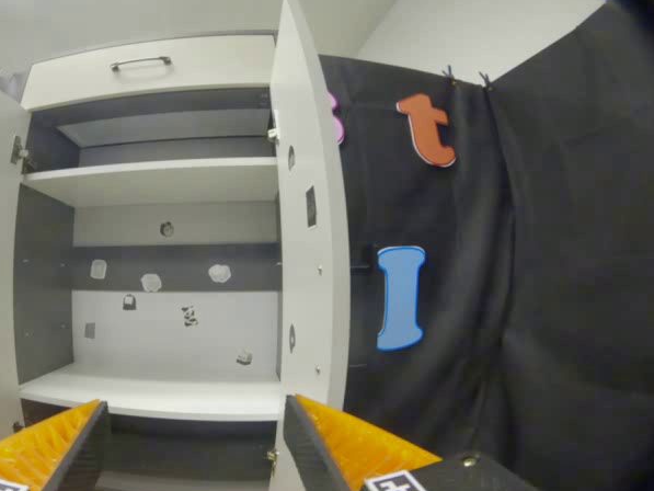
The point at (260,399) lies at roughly 59 cm from the camera.
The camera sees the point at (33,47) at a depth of 133 cm.
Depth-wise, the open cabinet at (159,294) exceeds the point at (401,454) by 63 cm.
